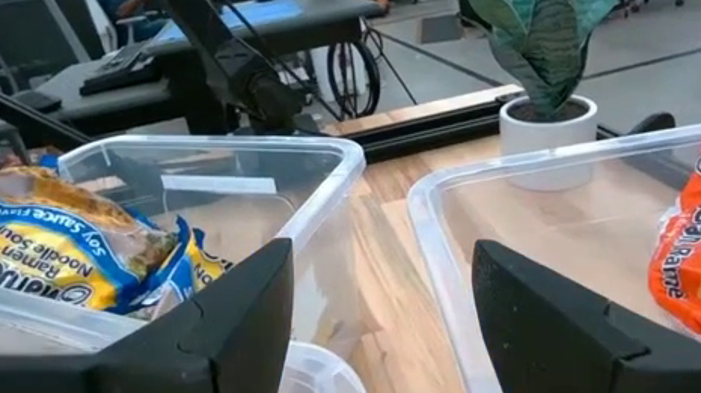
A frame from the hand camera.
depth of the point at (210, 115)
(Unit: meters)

Maybe 0.900 metres.

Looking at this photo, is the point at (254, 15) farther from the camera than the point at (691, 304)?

yes

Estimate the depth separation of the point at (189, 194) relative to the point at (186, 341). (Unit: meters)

Around 0.318 metres deeper.

